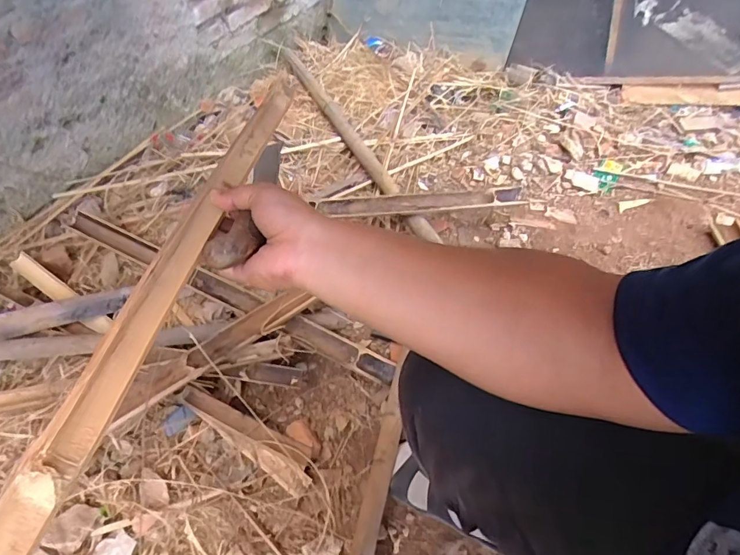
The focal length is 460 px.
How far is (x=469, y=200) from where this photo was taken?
1151mm

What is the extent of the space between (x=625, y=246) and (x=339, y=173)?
798 mm

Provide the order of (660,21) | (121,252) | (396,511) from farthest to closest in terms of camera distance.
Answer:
(660,21), (121,252), (396,511)

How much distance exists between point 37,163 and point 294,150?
0.719m

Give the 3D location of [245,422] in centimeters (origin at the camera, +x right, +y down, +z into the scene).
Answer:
(-22.0, 25.5, 79.7)

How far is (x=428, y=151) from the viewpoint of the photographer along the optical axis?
142.3cm

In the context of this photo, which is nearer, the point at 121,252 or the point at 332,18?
the point at 121,252

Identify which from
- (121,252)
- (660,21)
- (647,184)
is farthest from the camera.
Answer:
(660,21)

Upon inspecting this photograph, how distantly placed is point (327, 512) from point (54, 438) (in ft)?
1.918

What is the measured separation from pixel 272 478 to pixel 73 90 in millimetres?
1187

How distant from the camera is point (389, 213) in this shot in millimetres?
1124

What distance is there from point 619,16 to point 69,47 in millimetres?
1886

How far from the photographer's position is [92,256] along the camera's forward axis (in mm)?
1092

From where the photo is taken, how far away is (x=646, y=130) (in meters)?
1.569

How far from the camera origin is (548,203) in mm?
1306

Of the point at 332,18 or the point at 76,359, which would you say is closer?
the point at 76,359

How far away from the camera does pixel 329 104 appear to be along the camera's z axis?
5.039 feet

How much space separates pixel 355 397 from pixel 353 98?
1.058 meters

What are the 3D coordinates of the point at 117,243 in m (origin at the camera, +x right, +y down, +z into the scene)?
(-0.571, -0.077, 1.010)

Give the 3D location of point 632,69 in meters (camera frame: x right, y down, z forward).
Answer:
(1.044, -0.830, 1.885)

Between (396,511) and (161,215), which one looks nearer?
(396,511)

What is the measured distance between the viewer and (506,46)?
198.5 centimetres

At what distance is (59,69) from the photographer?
3.959 feet
